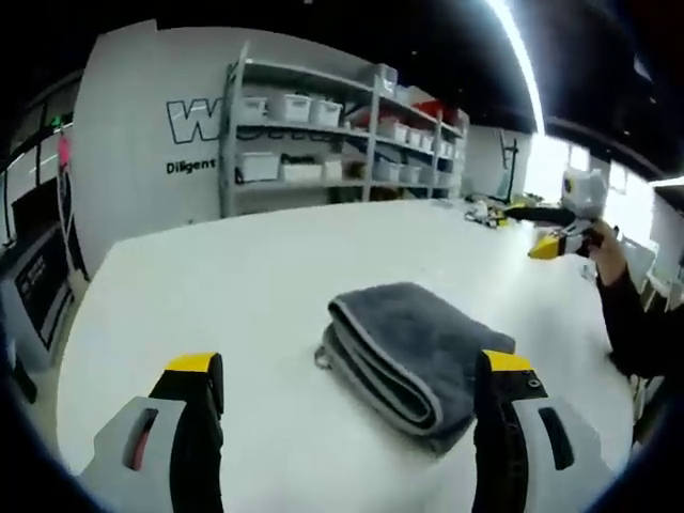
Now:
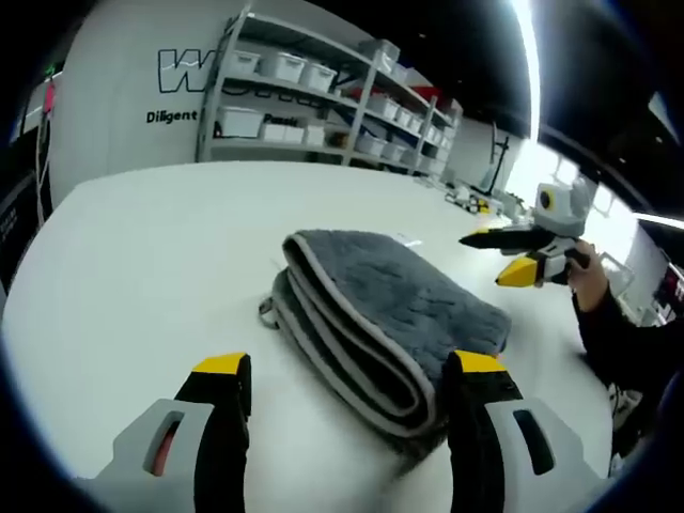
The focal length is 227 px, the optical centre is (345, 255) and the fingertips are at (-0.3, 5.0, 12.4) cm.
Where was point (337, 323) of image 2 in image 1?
[373, 362]
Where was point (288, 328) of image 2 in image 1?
[338, 368]
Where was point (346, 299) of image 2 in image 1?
[378, 345]
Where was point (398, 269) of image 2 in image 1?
[417, 314]
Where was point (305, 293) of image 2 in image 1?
[348, 342]
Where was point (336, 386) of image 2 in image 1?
[376, 406]
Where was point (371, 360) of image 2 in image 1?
[399, 387]
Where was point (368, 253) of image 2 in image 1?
[393, 304]
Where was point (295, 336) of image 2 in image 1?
[344, 373]
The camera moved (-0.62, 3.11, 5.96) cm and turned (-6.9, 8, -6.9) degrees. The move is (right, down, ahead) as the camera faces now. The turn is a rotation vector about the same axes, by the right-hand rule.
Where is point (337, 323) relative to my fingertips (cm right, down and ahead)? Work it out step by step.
In image 1: (373, 362)
Lens distortion: small
Corrected for the turn = (373, 362) rotated by (6.9, -8, 6.9) degrees = (330, 331)
Shift in y = 331 - 323 = 8 px, too small to triangulate
Depth ≈ 13.4 cm
Right of the camera = (x - centre x) · depth / focal length = (337 - 345) · 13.4 / 227 = -0.5 cm
Down from the camera = (y - centre y) · depth / focal length = (323 - 255) · 13.4 / 227 = 4.0 cm
Offset = (right, down, depth) - fingertips = (-0.5, 4.0, 13.4) - (-0.3, 5.0, 12.4) = (-0.2, -1.0, 1.0) cm
Would the fingertips close on that exact spot? maybe
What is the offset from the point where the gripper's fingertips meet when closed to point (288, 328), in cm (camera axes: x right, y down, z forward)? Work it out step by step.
In image 1: (338, 368)
Lens distortion: small
Corrected for the turn = (338, 368) rotated by (6.9, -8, 6.9) degrees = (296, 334)
Shift in x = 296 - 288 = 8 px, too small to triangulate
Depth ≈ 17.0 cm
Right of the camera ≈ -4.6 cm
Down from the camera ≈ 5.8 cm
Offset = (right, down, depth) - fingertips = (-4.6, 5.8, 17.0) - (-0.3, 5.0, 12.4) = (-4.3, 0.8, 4.6) cm
Would the fingertips close on that exact spot? no
